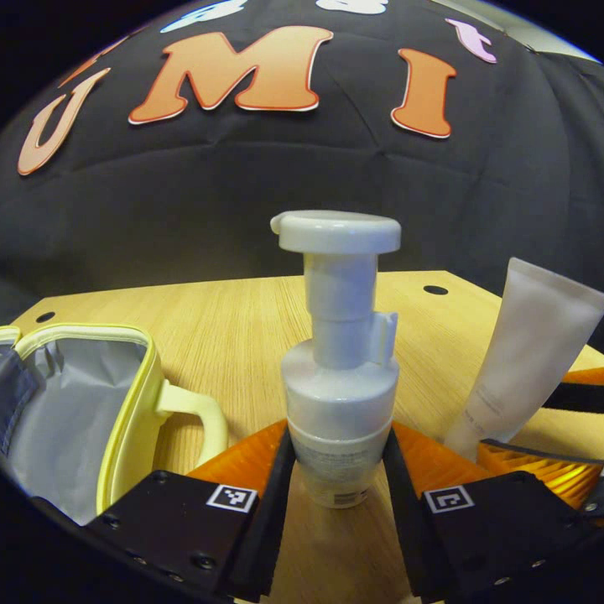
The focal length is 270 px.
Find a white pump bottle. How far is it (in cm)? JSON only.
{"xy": [339, 367], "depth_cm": 9.2}
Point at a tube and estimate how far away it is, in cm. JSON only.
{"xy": [552, 311], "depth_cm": 9.4}
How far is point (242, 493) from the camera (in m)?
0.062
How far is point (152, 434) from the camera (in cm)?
14.8
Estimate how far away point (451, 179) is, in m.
0.534
